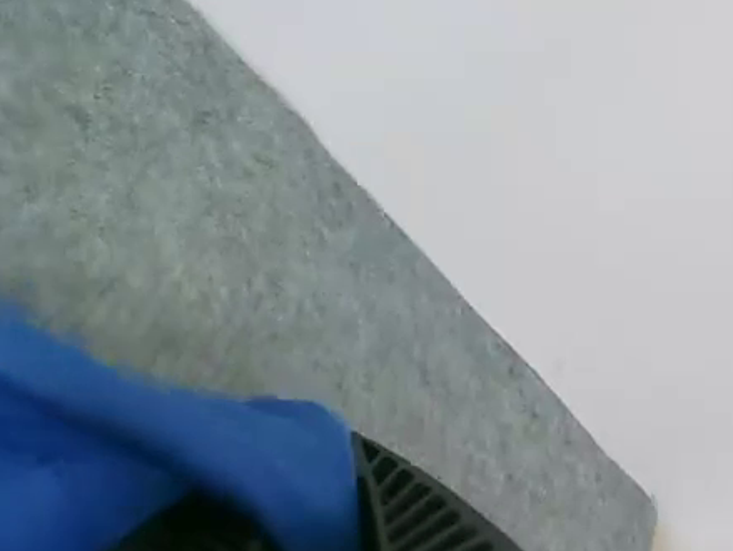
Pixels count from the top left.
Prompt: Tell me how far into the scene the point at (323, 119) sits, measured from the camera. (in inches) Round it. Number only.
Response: 15

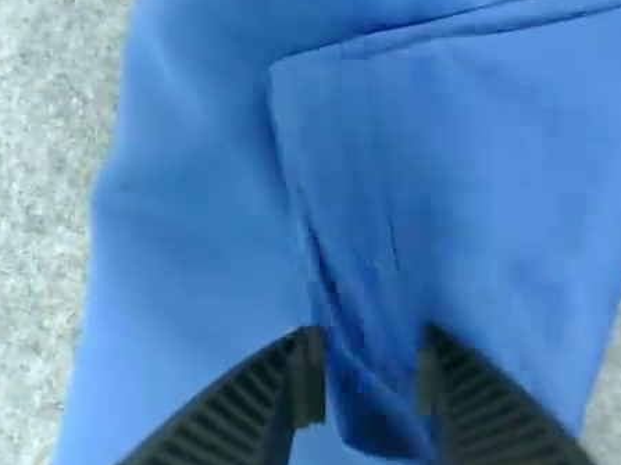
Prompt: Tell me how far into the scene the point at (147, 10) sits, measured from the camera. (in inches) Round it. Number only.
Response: 6

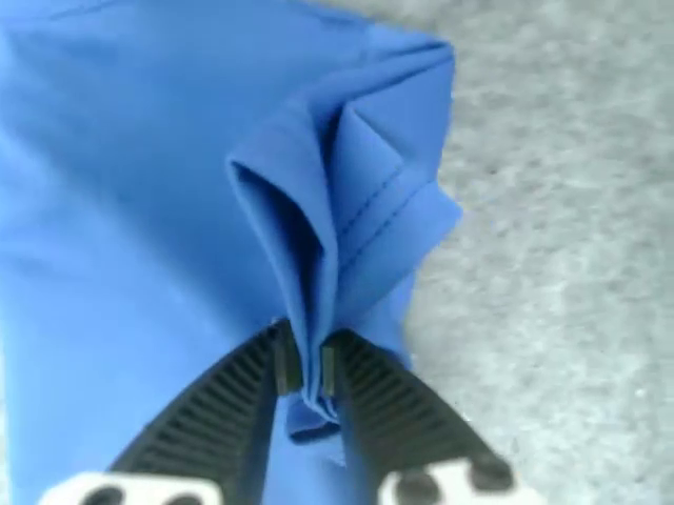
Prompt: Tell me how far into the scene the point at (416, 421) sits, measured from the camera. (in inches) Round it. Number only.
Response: 4

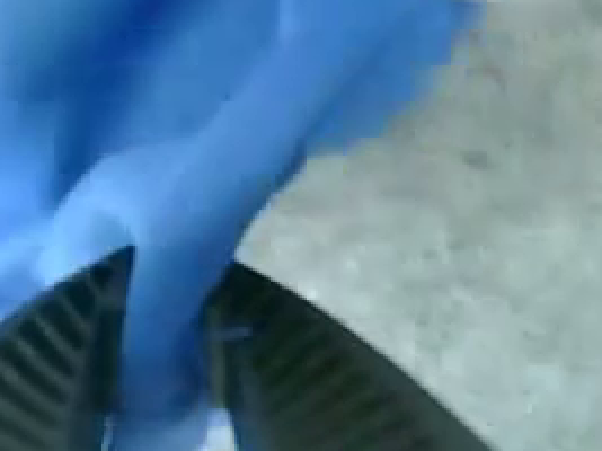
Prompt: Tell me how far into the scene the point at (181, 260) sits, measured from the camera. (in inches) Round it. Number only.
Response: 5

